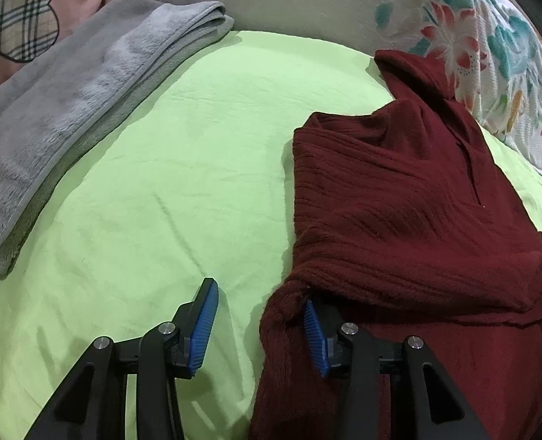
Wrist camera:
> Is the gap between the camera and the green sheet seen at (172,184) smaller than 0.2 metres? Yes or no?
yes
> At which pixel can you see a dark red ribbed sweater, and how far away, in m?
(403,207), 0.128 metres
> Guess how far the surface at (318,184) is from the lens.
I'd estimate 0.150 metres.
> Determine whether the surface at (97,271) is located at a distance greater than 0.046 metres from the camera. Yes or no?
yes
